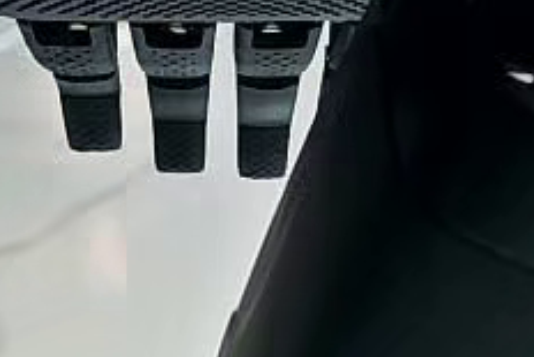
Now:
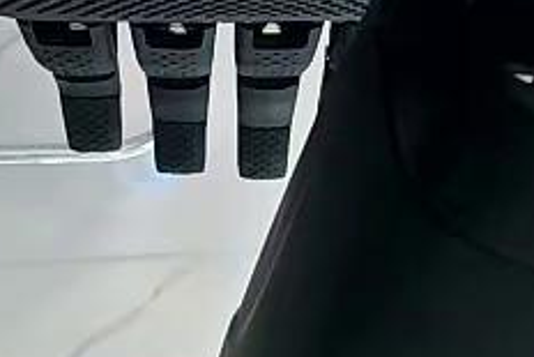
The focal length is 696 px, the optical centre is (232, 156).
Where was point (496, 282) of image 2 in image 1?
on the gripper
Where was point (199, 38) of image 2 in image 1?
on the gripper
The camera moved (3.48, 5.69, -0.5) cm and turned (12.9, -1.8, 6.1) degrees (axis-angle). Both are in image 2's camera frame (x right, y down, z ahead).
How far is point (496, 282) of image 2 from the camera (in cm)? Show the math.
Match in image 1: it moves with the camera, so can't triangulate
Depth ≈ 6.5 cm
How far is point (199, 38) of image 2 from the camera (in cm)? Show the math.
Match in image 1: it moves with the camera, so can't triangulate
Depth ≈ 15.4 cm
